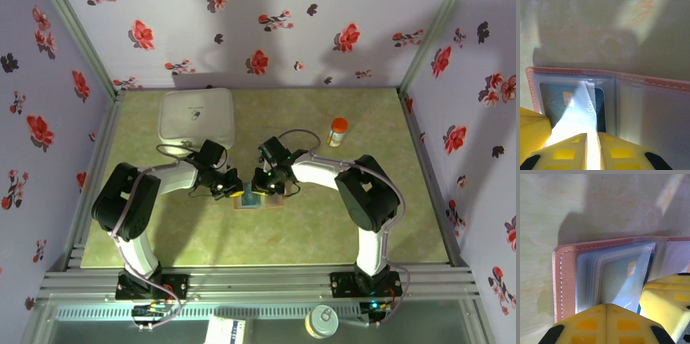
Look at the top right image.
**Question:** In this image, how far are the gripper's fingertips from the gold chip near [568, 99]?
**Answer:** It's 31 mm.

